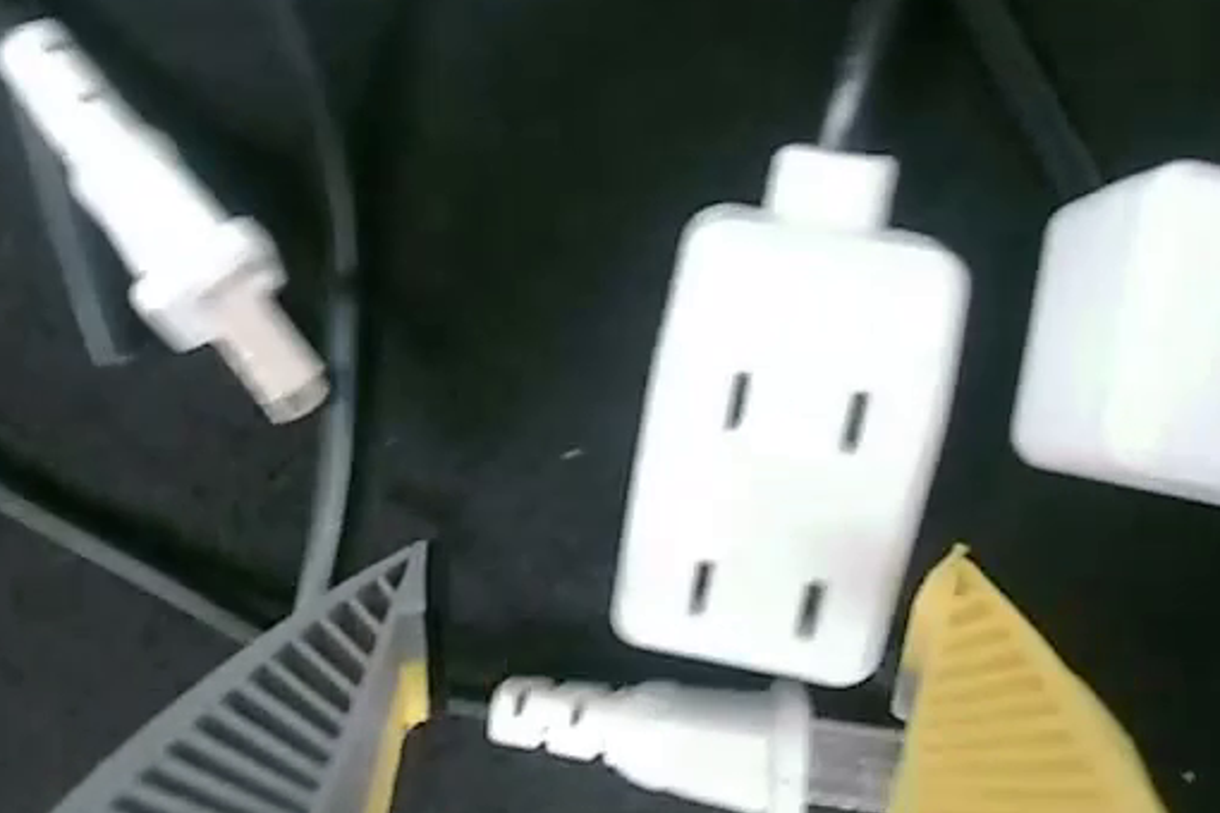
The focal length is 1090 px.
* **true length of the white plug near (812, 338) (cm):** 6
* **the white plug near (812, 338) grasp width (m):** 0.03
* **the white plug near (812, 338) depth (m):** 0.11
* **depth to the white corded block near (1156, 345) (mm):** 104
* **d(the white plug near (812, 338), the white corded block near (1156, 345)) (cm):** 3
